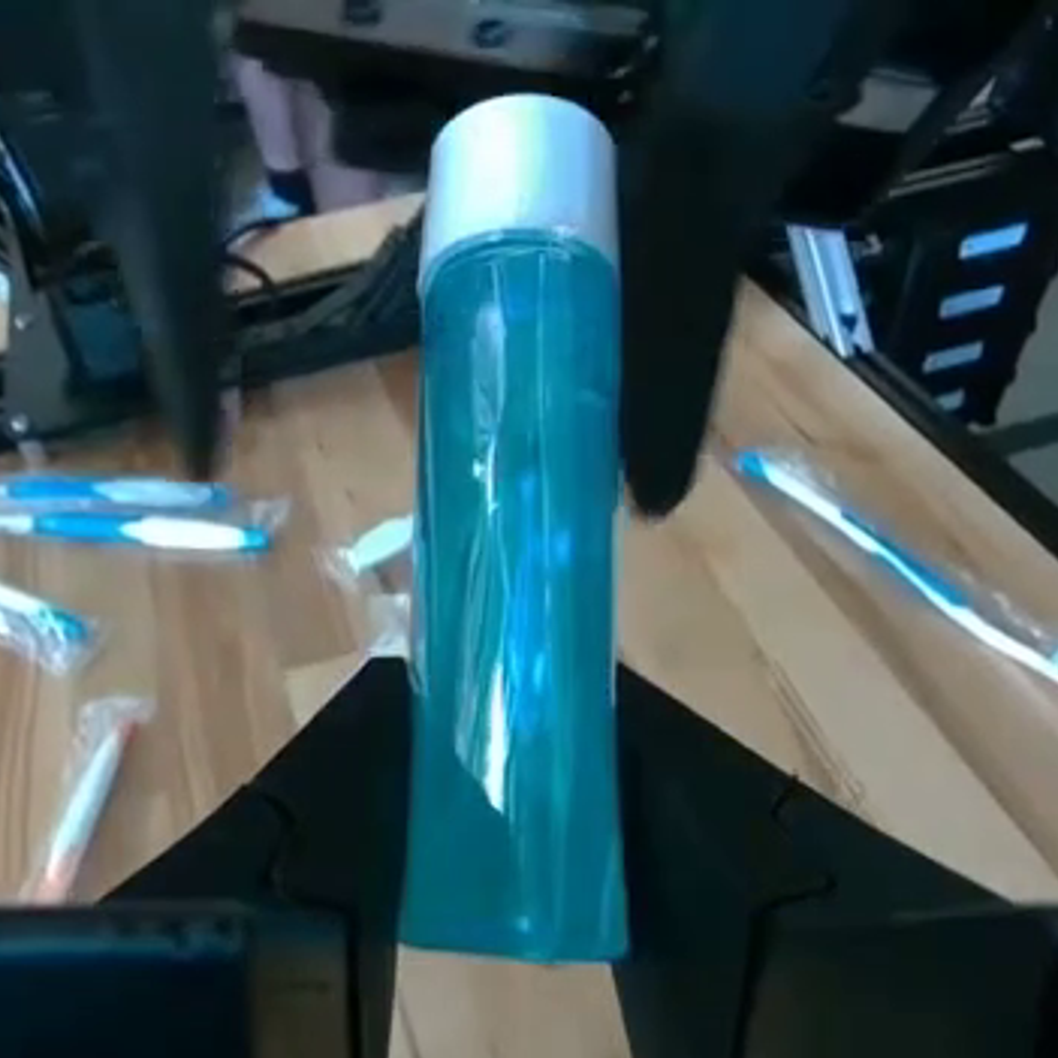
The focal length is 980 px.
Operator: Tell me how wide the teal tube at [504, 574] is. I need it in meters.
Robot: about 0.019 m
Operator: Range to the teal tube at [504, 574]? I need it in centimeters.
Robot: about 8.8 cm
